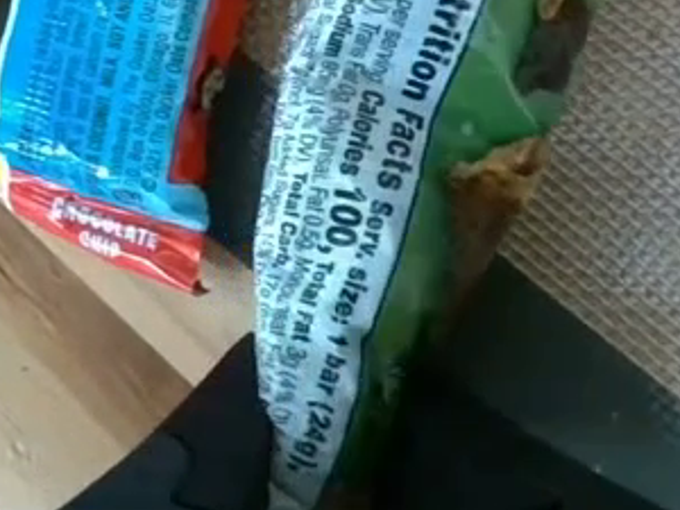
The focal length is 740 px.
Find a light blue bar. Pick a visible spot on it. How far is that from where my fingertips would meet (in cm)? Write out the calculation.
Where the fingertips would meet: pixel (334, 377), depth: about 11.0 cm
Light blue bar: pixel (130, 51), depth: about 10.1 cm
Forward = object depth - fingertip depth = 10.1 - 11.0 = -0.9 cm
Right of the fingertips: about -2.9 cm
Down from the fingertips: about -4.6 cm
Distance = sqrt(forward^2 + right^2 + down^2) = sqrt((-0.9)^2 + (-2.9)^2 + (-4.6)^2) = 5.5 cm
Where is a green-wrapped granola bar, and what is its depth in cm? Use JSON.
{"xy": [386, 175], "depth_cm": 7.8}
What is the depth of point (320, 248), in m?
0.08
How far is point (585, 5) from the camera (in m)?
0.08
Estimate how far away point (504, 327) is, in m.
0.10
